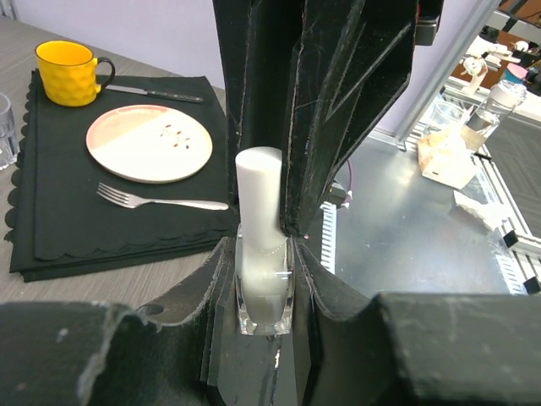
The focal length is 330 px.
What's the range from the camera to the spot at pixel 265,24 in mm? Digits only.

92

Give me the depth of the spot at pixel 57,194. In mm, please. Digits only.

465

Find the real distance, not the image one, between the spot at pixel 166,65 and the spot at pixel 265,24. In mm, please. Digits only.

833

I wonder if the spot at pixel 166,65 is further away from the camera than the spot at pixel 380,183. (yes/no)

Yes

Tell me if the spot at pixel 521,200 is nearer to the camera than 600mm. (yes/no)

No

How much distance separates the camera from the spot at pixel 264,112 in mm? Digits only.

100

how far away is the spot at pixel 320,122 from the camera in this shot
In mm, please. Digits only.

93

